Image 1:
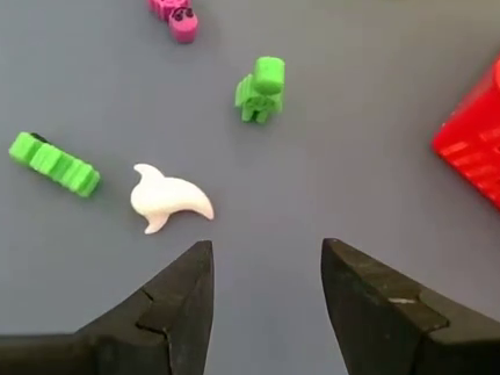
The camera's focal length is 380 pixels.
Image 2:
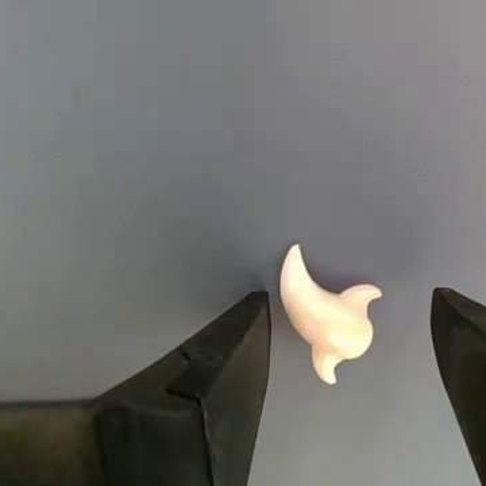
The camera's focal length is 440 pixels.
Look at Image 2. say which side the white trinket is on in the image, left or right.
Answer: right
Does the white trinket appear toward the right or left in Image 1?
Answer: left
